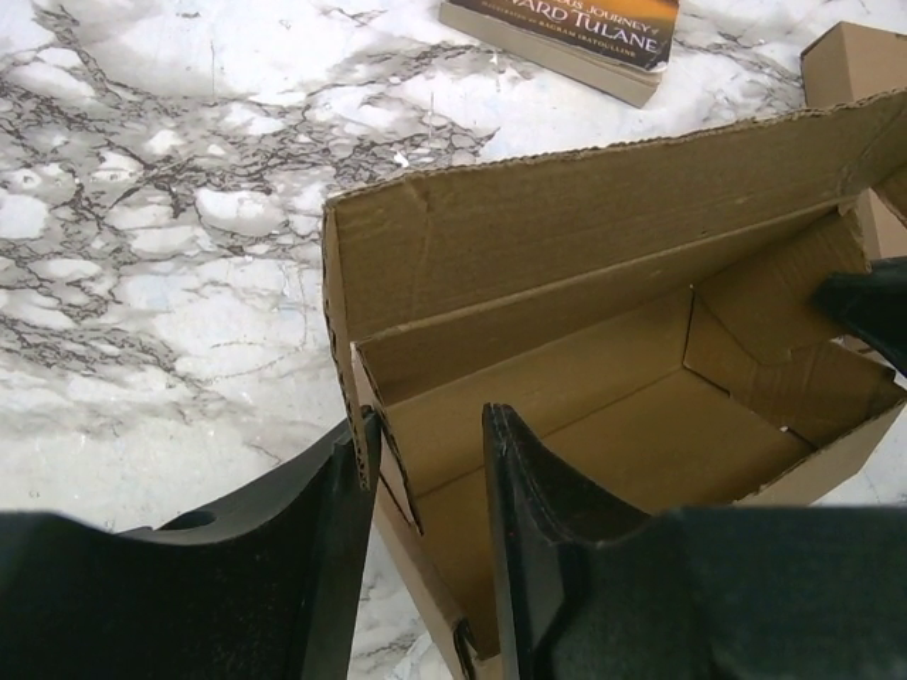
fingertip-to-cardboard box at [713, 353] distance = 16.7 centimeters
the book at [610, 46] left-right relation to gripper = right
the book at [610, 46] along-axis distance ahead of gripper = 23.7 centimeters
